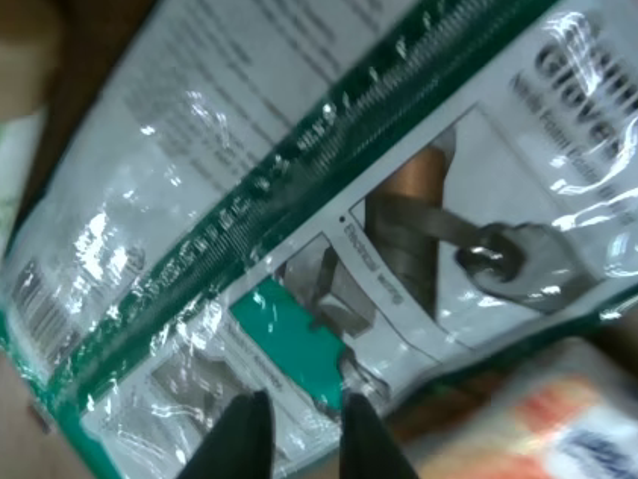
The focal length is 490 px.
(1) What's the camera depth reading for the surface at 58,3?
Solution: 14.9 centimeters.
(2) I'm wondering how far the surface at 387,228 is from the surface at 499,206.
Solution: 2.6 centimeters.
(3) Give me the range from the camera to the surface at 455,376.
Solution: 13.1 centimeters.
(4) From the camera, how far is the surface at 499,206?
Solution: 11.2 centimeters.
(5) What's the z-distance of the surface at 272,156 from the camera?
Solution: 12.7 centimeters.
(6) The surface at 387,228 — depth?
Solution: 12.1 centimeters.
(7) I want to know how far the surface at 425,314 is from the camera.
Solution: 12.4 centimeters.
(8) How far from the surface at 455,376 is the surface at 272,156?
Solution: 7.5 centimeters.
